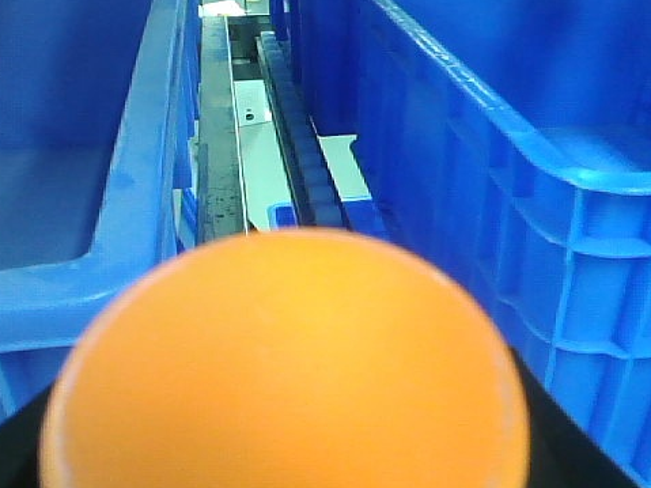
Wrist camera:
Which has the larger depth value, the orange ball at [286, 394] or the spot at pixel [620, 369]?
The spot at pixel [620, 369]
Is the gap between the camera and the spot at pixel [522, 57] smaller than 50 inches?
Yes
is the spot at pixel [122, 83] closer than 50 inches to the camera
Yes
What is the distance between the camera and the spot at pixel [385, 78]?
Approx. 20 inches
How far away from the viewer does the spot at pixel [460, 99] sit?
Approx. 14 inches
The spot at pixel [605, 80] is it farther from camera than the spot at pixel [287, 265]?
Yes
How far would I have to move to get from the orange ball at [286, 394] to the spot at pixel [605, 80] in a straight line?
Approx. 27 inches
How far is it from the spot at pixel [522, 57] over to the spot at pixel [460, 99]?
Approx. 13 inches
